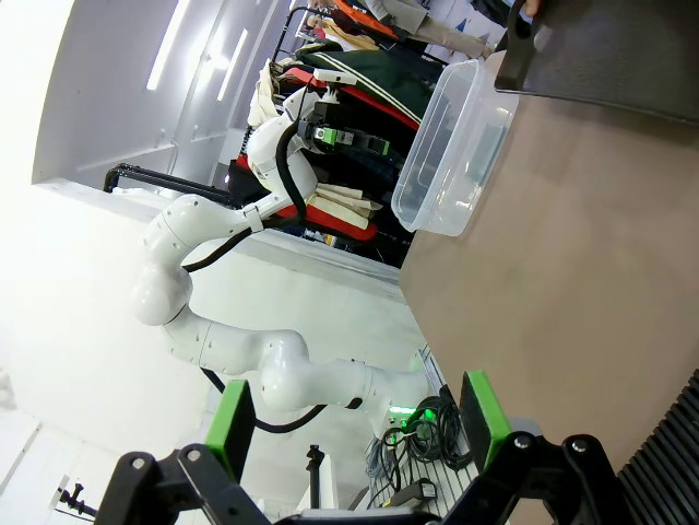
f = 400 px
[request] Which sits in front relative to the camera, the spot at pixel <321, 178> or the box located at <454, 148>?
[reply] The box located at <454, 148>, I think.
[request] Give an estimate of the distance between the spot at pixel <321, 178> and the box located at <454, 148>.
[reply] Close to 1.35 meters.
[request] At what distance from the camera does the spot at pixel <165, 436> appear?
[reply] The depth is 2.29 meters.
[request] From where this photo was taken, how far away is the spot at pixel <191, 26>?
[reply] 2.98 meters, roughly.
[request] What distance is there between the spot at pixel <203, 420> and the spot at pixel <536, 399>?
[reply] Around 2.29 meters.
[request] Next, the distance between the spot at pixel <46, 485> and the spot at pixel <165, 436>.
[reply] approx 1.03 meters
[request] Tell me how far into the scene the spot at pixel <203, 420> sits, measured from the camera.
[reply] Its depth is about 2.23 meters.
